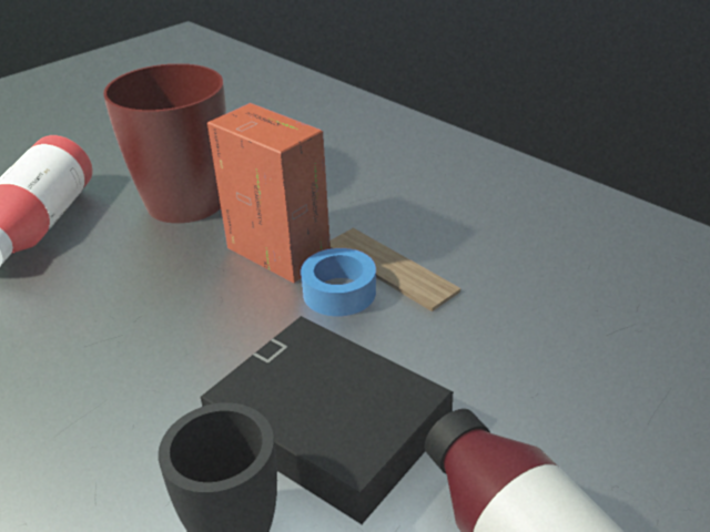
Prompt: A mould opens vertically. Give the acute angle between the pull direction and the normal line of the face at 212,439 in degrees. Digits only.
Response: 88

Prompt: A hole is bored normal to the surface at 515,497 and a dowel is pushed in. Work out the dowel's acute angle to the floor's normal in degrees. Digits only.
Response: 23

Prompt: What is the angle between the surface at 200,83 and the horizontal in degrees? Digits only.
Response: 88

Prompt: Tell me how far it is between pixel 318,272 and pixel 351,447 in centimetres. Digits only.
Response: 16.1

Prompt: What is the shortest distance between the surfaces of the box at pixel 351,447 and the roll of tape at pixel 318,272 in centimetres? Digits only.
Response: 3.0

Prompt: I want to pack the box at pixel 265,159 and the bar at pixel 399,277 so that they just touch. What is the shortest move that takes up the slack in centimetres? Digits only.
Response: 0.6

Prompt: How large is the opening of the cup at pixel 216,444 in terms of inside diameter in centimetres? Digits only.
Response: 3.9

